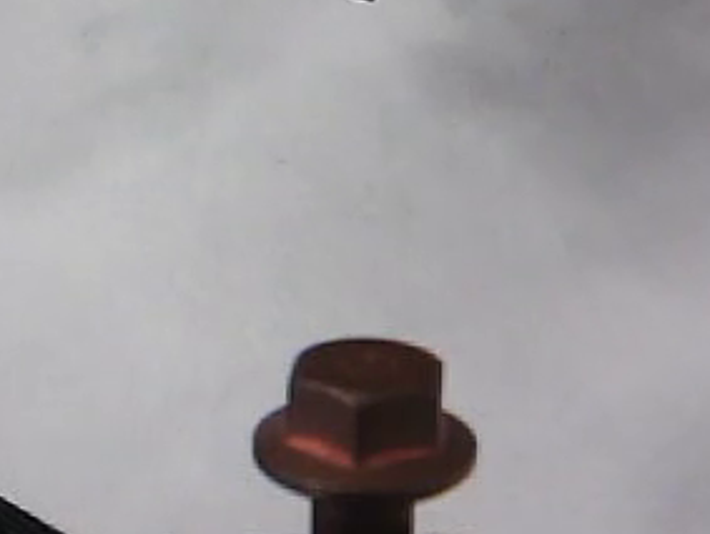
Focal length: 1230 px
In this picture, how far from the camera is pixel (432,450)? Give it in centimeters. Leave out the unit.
10.1
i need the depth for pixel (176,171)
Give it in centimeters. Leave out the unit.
41.8
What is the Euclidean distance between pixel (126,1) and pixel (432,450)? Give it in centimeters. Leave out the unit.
37.5
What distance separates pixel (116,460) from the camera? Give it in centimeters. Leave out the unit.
39.5
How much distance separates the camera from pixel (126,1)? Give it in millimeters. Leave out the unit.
447
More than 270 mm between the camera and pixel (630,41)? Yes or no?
Yes
